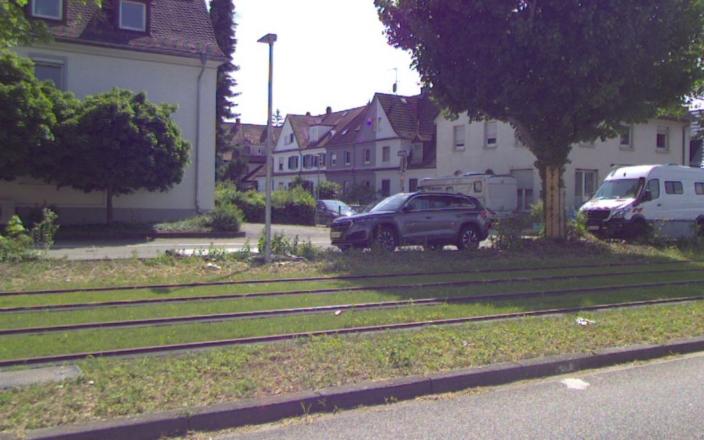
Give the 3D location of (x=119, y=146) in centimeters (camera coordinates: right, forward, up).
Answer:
(-727, 2049, 222)

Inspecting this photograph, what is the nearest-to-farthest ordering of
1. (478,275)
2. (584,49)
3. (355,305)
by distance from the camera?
(355,305) < (478,275) < (584,49)

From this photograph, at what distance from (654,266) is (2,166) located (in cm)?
1923

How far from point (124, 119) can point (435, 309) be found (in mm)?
14918

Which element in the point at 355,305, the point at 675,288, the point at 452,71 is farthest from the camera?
the point at 452,71

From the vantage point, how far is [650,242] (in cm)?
1970

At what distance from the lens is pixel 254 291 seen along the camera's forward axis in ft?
30.9

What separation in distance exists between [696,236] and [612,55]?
7385mm

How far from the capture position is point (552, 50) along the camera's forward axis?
1774 centimetres

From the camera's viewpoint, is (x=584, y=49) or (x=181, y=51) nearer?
(x=584, y=49)

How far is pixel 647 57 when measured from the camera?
18.7 meters

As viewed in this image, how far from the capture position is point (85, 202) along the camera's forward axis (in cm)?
2379

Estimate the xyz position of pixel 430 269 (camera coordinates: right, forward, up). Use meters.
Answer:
(1.52, 12.75, -0.91)

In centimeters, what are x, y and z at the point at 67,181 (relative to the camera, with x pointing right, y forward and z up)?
(-1017, 2349, 133)

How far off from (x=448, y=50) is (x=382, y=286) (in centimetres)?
1174

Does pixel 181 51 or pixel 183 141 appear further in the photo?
pixel 181 51

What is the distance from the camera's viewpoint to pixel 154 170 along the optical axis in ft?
72.1

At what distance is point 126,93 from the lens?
68.5 ft

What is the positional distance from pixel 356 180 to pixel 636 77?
37.4m

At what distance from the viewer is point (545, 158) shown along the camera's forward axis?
2001 centimetres

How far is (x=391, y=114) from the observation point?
188 feet

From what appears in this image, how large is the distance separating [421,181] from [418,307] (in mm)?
31370

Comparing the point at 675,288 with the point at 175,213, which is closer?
the point at 675,288
